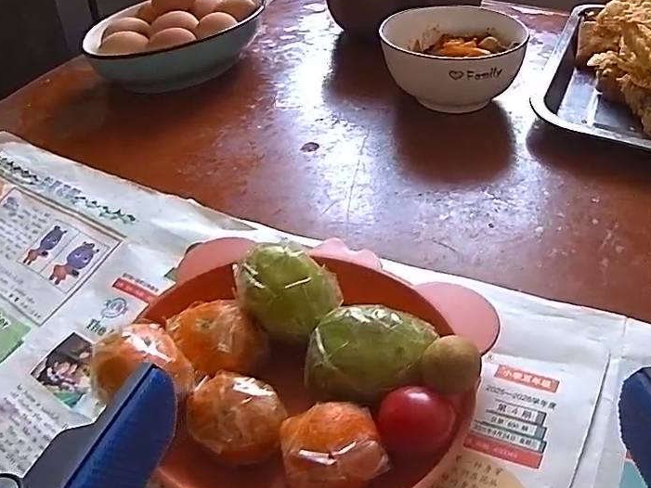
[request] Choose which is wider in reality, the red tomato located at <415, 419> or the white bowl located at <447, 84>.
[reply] the white bowl
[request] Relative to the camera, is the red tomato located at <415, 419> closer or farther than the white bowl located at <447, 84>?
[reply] closer
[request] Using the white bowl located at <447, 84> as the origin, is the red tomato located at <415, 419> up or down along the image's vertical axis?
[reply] down
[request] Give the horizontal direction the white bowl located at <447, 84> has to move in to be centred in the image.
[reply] left
